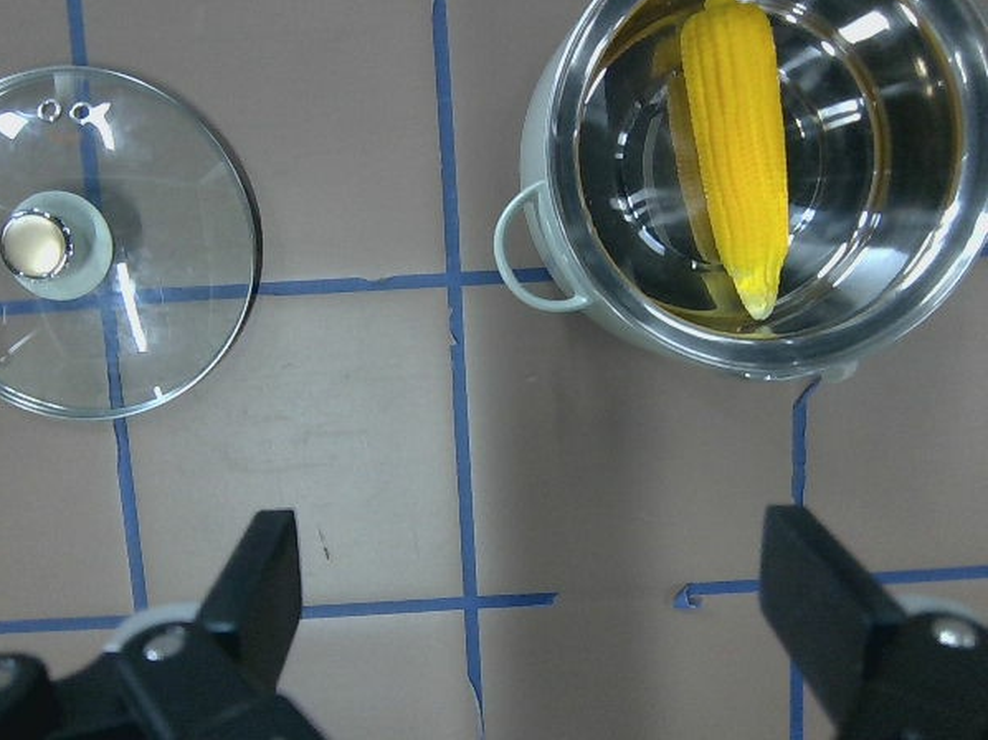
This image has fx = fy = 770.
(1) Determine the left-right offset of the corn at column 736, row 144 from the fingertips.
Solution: For the corn at column 736, row 144: 12.9 cm to the right.
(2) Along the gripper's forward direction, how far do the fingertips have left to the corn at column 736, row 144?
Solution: 30.0 cm more.
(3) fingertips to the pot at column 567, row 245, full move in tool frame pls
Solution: The TCP reaches the pot at column 567, row 245 after a tool-frame translation of 3.1 cm to the right, 3.8 cm up and 24.5 cm forward.
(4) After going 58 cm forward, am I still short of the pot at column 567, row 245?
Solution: no
